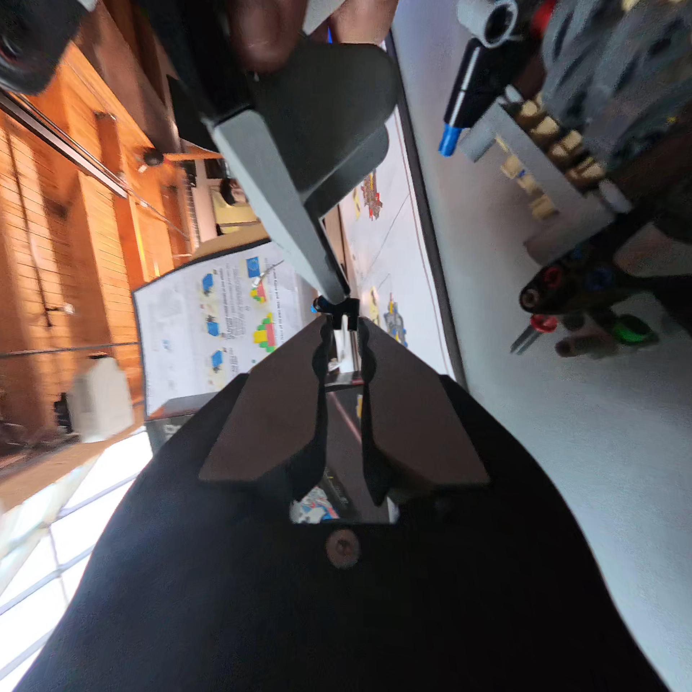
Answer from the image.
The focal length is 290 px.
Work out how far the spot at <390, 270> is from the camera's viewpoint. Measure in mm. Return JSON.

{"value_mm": 235}

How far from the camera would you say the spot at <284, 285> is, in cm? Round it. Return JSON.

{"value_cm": 44}

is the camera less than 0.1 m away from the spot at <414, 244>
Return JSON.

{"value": false}

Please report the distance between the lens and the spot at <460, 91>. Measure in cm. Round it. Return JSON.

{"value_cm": 7}

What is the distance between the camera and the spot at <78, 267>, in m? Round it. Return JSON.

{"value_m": 3.82}

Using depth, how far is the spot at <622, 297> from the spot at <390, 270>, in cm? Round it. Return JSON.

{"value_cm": 18}

